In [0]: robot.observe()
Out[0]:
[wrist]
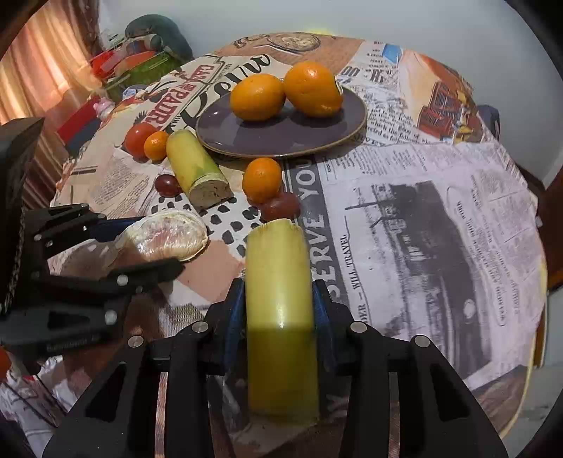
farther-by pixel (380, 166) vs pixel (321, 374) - 0.076 metres.
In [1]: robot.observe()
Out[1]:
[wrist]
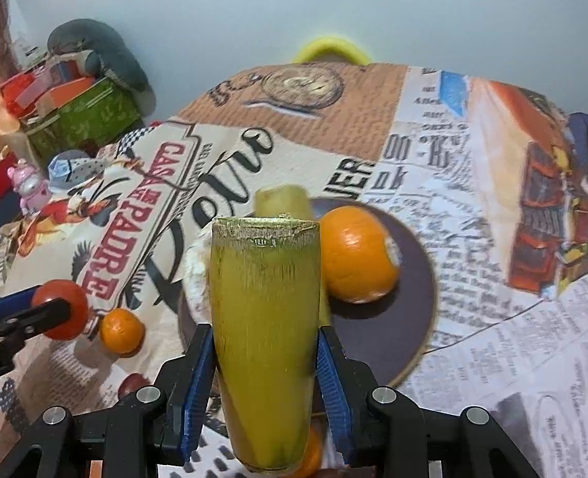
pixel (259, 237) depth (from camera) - 0.093 metres.
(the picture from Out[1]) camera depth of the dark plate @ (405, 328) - 0.197 metres.
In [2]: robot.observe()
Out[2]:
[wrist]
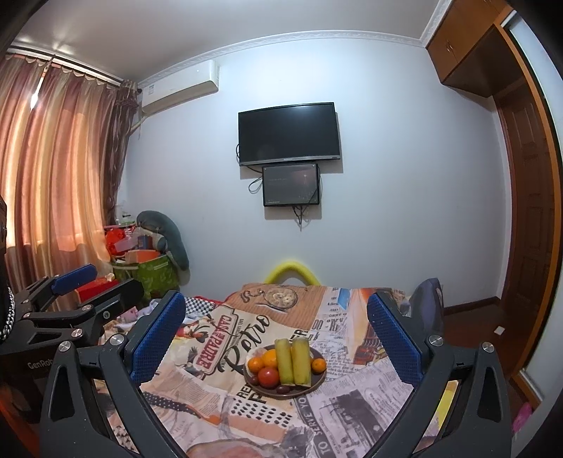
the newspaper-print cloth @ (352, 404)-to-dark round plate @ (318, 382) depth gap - 0.067 metres.
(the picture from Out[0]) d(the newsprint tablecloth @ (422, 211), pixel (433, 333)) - 0.095 metres.
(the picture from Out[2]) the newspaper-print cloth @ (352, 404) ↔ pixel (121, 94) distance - 2.746 metres.
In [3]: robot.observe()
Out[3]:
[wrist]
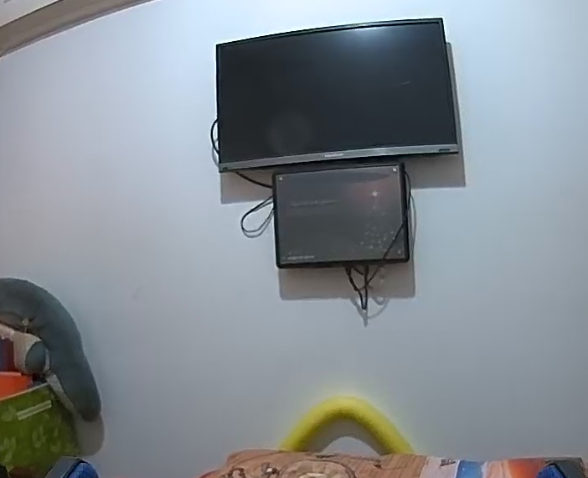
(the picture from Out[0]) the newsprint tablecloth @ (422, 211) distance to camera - 0.147 metres.
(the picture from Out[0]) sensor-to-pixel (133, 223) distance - 0.146 metres.
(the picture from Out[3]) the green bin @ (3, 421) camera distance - 1.392 metres.
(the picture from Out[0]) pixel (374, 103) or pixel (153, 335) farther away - Pixel (374, 103).
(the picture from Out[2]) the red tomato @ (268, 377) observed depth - 0.388 metres.
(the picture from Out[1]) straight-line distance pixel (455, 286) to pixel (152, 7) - 1.531 metres.
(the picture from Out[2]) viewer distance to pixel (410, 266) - 1.425 metres.
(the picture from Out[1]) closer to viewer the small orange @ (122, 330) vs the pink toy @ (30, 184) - The small orange.
